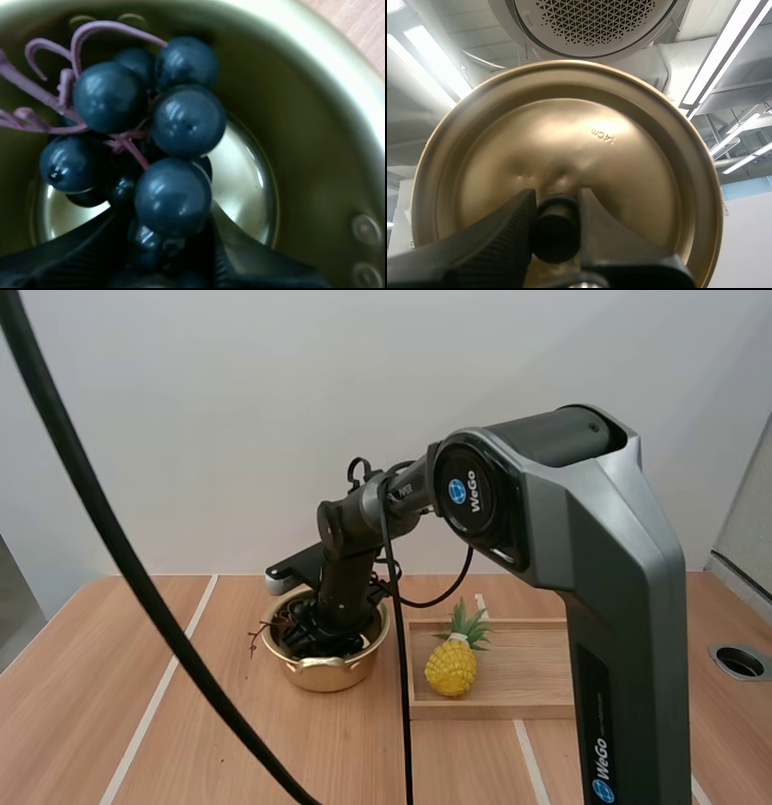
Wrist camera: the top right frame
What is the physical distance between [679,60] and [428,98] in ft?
6.88

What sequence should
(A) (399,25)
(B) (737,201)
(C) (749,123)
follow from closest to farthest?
(B) (737,201)
(A) (399,25)
(C) (749,123)

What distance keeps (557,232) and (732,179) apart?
5301 mm

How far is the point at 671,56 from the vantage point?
2003 mm

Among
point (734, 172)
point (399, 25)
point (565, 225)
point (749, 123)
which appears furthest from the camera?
point (734, 172)

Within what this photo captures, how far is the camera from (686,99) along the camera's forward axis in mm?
2142

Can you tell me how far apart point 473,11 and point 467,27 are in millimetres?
155

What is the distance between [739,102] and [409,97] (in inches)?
125.06

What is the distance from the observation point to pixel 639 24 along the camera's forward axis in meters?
0.45

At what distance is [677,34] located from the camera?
2.04m

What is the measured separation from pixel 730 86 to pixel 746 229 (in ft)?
7.08

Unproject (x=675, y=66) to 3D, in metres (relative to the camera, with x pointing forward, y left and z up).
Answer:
(1.956, -0.775, 0.650)

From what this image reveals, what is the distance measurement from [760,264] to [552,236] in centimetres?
56.9

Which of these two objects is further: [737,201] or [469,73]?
[469,73]

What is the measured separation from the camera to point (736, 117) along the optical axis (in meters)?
3.68

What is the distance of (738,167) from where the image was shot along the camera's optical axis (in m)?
4.08

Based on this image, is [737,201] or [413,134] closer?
[737,201]

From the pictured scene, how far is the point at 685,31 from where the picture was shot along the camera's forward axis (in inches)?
79.87

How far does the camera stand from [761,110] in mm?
2967

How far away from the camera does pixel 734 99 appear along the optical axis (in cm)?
247.0

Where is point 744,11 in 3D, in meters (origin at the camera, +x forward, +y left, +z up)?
(1.200, -0.832, 0.687)

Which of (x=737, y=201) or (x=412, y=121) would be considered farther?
(x=412, y=121)

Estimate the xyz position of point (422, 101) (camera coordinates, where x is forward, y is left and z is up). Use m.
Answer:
(1.877, 1.305, 0.339)
